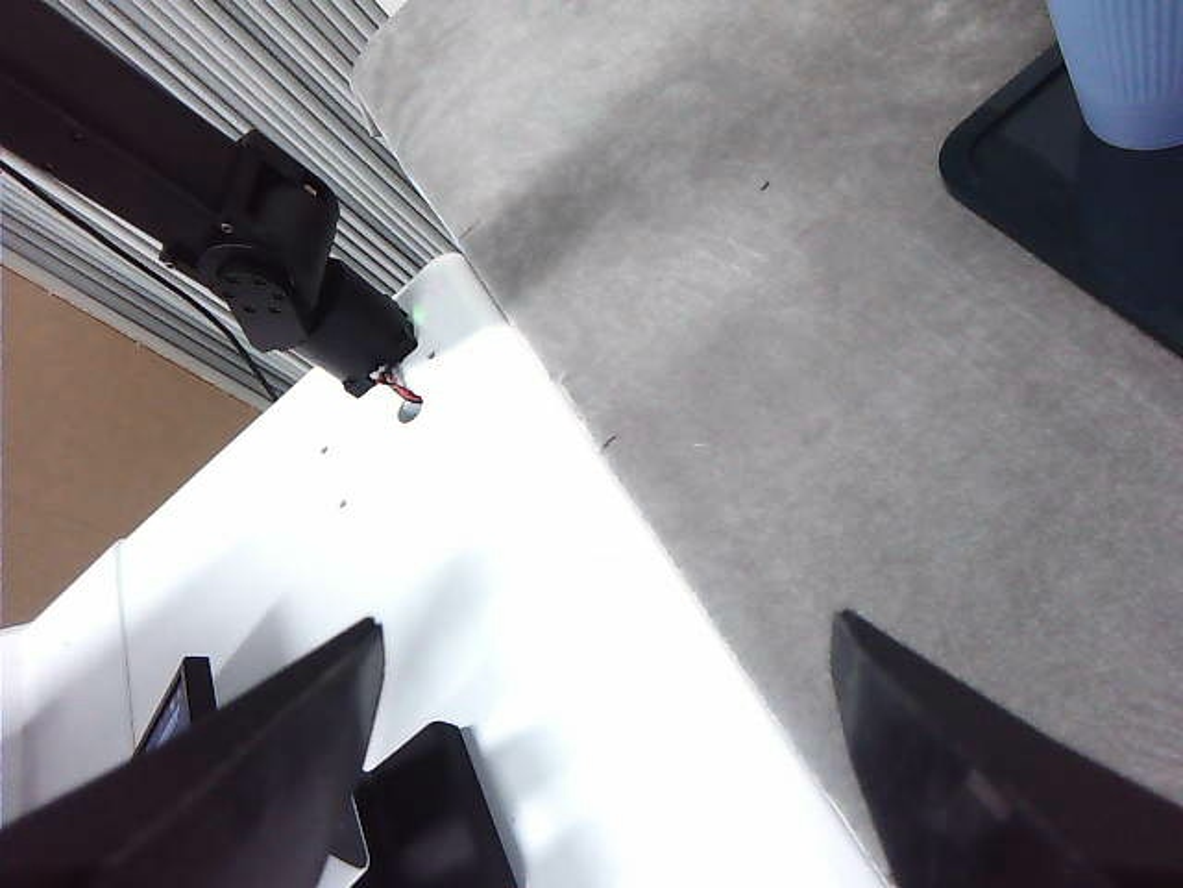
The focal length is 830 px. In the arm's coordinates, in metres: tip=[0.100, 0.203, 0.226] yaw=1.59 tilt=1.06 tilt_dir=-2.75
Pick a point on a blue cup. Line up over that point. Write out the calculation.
Blue cup: at (1119, 45)
Going straight down, the gripper lands at: (945, 832)
Offset right in the image ≈ 0.123 m
Offset up in the image ≈ 0.227 m
Image right, in the arm's axes = (cos(yaw), sin(yaw)) = (cos(1.59), sin(1.59)) = (-0.019, 1.000)
Image up, in the arm's axes = (-sin(yaw), cos(yaw)) = (-1.000, -0.019)
Move = offset right × image right + offset up × image up = 0.123 × (-0.019, 1.000) + 0.227 × (-1.000, -0.019) = (-0.229, 0.119) m
Goal = tip + move = (0.100, 0.203) + (-0.229, 0.119) = (-0.129, 0.322) m
Distance to move = √((-0.229)² + 0.119²) = 0.258 m
Lined up to begin with (within 0.02 m)? 0.258 ≥ 0.02, so no
